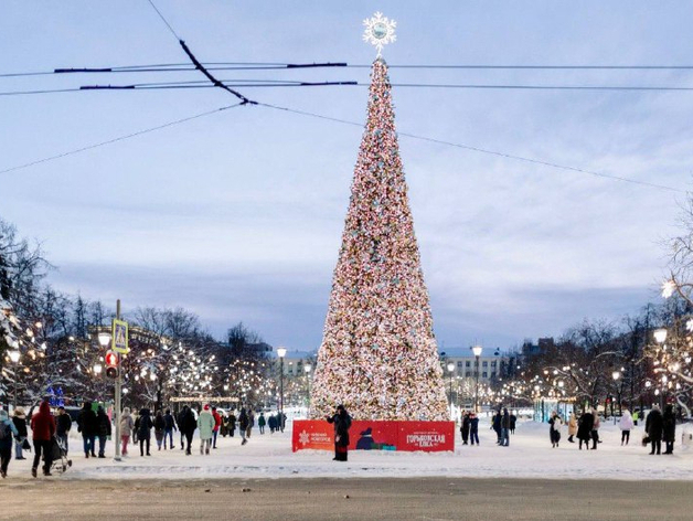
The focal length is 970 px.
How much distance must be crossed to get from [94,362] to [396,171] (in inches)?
1830

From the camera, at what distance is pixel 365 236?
33.3 m

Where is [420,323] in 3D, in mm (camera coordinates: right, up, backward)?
(2538, -2162, -33094)

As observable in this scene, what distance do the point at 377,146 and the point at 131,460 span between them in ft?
43.9

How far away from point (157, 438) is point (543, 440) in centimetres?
2170

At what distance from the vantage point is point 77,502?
15938 millimetres

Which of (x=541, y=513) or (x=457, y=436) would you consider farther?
(x=457, y=436)

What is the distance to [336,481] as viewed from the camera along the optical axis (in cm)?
2069

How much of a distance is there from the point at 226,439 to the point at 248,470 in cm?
2666

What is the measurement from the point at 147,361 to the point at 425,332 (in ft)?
156

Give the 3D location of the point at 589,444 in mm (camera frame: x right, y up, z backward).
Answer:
(11016, -8318, -43969)

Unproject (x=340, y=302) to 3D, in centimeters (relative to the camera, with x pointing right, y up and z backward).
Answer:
(-21, -146, -3328)

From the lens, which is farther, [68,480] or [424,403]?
[424,403]

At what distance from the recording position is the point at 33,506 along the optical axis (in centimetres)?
1537

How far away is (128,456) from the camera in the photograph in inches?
1193

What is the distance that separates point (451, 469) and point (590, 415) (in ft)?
48.8

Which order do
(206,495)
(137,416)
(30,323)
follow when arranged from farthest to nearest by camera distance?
(30,323) > (137,416) > (206,495)

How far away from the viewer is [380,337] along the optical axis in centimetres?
3281

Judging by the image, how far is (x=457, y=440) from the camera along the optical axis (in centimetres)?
4844

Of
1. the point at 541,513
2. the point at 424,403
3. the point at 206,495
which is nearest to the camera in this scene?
the point at 541,513

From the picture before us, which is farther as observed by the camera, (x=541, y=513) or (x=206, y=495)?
(x=206, y=495)

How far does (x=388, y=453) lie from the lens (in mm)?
31141

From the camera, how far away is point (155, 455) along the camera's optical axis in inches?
1243
